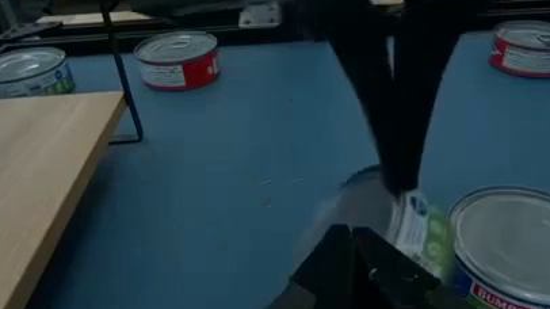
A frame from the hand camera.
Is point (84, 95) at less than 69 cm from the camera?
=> yes
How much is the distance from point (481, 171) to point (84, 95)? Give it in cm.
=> 31.5 cm
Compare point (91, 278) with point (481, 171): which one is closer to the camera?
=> point (91, 278)
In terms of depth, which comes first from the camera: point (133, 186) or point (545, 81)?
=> point (133, 186)
